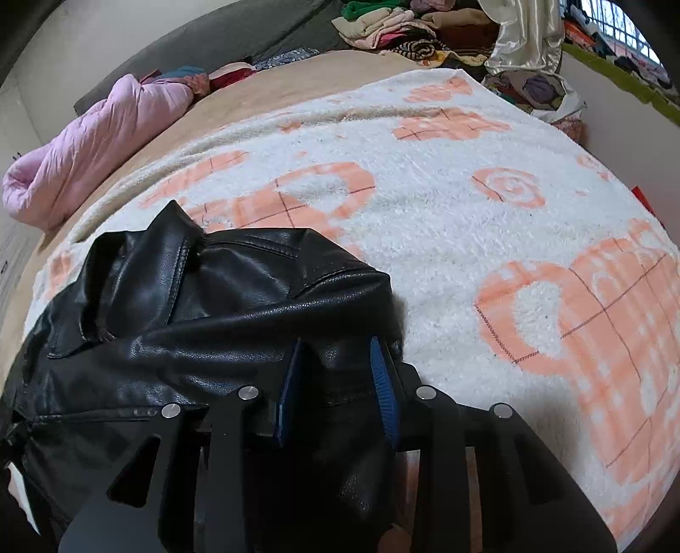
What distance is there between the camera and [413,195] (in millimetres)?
178

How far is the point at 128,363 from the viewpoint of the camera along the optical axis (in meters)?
0.11

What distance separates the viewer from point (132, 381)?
0.365 ft

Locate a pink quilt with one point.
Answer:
(80,144)

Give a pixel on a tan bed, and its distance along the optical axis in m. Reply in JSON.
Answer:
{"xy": [297, 81], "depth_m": 0.595}

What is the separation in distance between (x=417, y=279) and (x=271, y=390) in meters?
0.09

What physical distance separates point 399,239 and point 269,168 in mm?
168

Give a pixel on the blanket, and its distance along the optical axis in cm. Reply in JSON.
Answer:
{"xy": [467, 212], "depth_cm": 15.8}

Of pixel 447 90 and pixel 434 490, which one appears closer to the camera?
pixel 434 490

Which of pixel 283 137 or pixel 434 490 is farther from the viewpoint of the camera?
pixel 283 137

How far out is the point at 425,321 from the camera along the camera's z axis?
121 millimetres

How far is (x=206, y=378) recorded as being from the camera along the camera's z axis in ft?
0.38

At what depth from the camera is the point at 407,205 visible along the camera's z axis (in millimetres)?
172

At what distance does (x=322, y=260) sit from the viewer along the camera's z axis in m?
0.13

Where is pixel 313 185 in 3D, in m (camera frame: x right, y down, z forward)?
(-0.021, -0.078, 0.208)

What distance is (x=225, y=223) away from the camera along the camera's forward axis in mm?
203

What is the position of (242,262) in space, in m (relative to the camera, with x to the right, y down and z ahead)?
(-0.059, -0.010, 0.153)

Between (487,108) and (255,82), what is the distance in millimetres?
927

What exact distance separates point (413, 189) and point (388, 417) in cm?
16.1

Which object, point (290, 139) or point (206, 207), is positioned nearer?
point (206, 207)
